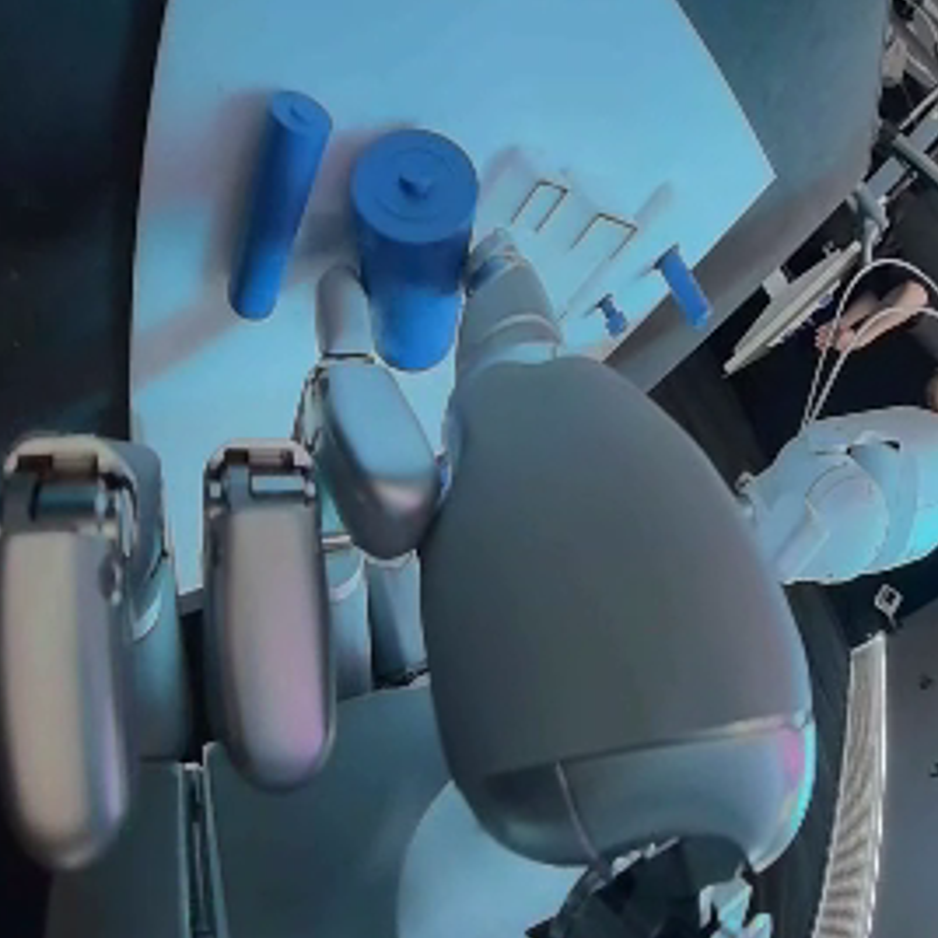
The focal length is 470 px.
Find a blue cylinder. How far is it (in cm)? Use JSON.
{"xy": [295, 138], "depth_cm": 8.8}
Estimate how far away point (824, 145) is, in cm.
29.9
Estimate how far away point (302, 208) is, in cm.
10.3
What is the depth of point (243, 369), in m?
0.16
